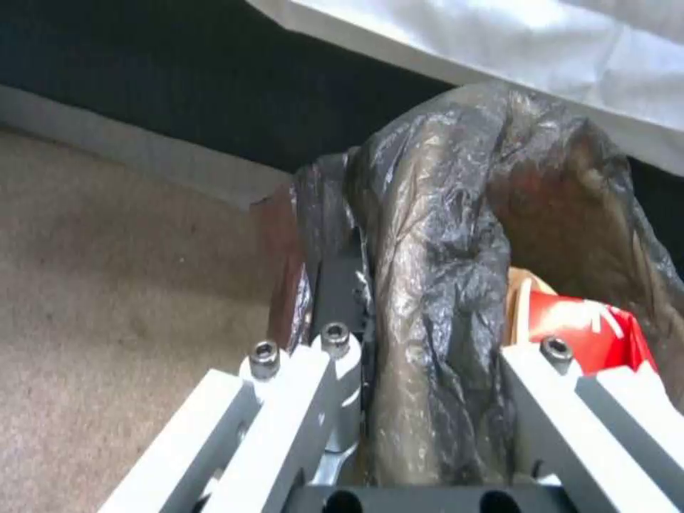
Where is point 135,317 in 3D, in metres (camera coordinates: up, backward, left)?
(-0.058, -0.448, 0.266)

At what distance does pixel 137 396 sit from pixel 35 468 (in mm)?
101

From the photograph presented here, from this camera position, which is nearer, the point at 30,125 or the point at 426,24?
the point at 426,24

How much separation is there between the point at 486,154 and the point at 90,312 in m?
0.487

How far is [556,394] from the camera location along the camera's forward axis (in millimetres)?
79

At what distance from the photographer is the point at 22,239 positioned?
1.466 feet

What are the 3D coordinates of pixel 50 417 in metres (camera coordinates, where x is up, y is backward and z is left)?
(-0.133, -0.380, 0.321)

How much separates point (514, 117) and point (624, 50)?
0.116 m

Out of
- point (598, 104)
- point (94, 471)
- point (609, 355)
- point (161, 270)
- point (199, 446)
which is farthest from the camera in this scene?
point (161, 270)

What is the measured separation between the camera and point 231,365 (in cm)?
46.0

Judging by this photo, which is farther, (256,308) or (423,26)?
(256,308)

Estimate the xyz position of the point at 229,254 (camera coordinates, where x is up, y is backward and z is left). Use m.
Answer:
(0.004, -0.525, 0.168)

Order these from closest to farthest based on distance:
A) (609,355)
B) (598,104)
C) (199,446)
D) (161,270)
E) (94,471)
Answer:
1. (199,446)
2. (609,355)
3. (598,104)
4. (94,471)
5. (161,270)

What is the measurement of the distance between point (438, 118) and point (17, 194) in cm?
58.4

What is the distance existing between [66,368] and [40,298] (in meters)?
0.081

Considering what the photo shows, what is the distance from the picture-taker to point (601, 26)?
0.628ft

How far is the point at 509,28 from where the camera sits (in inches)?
7.58

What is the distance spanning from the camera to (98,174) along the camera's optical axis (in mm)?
515

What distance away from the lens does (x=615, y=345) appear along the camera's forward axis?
0.556ft

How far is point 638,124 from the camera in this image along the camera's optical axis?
0.773 feet

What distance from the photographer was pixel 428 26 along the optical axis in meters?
0.191

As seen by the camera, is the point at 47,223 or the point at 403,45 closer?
the point at 403,45

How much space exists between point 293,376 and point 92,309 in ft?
1.520
